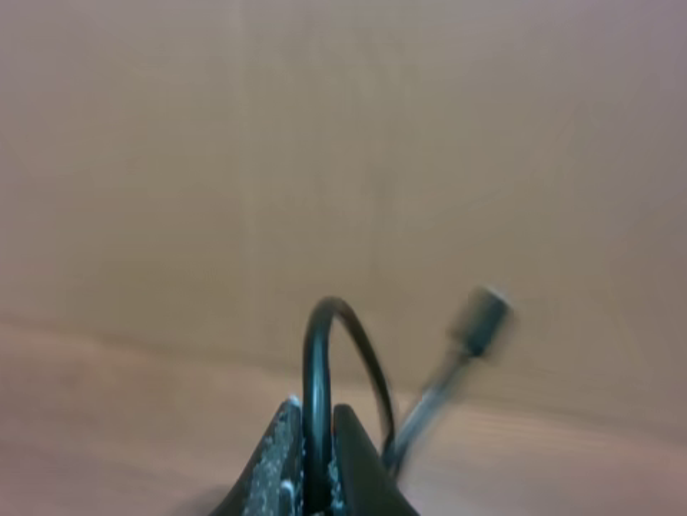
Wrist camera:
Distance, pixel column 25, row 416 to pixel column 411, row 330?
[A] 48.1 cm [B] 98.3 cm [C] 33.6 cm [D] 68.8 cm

[A] 48.1 cm

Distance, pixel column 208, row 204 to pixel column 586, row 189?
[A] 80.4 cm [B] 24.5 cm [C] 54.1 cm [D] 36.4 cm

[D] 36.4 cm

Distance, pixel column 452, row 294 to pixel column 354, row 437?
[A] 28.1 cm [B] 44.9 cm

[B] 44.9 cm

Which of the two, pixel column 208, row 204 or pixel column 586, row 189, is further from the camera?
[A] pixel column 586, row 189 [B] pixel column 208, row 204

[B] pixel column 208, row 204

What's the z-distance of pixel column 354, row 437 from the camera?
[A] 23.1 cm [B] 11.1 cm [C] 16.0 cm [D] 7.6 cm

[D] 7.6 cm

